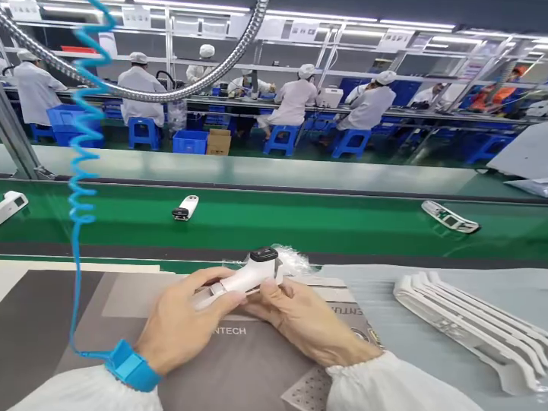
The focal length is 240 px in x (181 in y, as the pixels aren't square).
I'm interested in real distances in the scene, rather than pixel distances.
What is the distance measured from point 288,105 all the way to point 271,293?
144.74 inches

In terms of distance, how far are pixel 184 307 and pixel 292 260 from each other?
0.217 meters

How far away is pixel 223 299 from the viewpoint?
0.806 ft

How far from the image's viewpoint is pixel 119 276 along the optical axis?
30.0 cm

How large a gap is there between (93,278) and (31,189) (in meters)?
0.494

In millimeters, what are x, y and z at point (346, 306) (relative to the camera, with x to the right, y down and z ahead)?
(103, 195, 371)

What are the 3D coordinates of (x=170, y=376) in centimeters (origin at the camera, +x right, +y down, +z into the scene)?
(-10.4, 24.0, 20.8)

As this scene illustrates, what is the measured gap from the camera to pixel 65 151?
2.543 m

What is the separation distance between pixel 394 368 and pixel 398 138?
672.2cm

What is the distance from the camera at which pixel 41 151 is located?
2.422m

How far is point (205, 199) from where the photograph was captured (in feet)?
1.986

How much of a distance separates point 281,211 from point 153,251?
1.250ft

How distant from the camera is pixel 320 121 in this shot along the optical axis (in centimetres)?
505.2

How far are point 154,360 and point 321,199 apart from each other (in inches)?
24.70

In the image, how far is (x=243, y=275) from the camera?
0.274m

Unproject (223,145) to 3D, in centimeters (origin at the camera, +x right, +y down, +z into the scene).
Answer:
(-65.1, -102.3, 312.2)

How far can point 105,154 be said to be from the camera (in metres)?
2.927

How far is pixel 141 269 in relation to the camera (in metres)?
0.324
